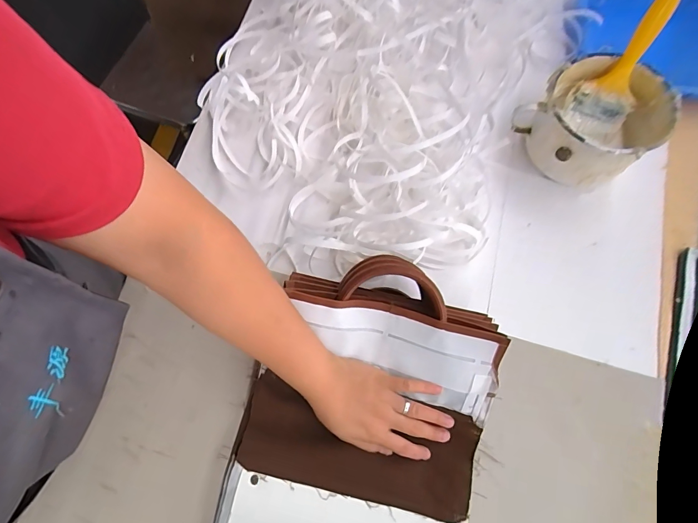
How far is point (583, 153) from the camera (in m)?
0.419
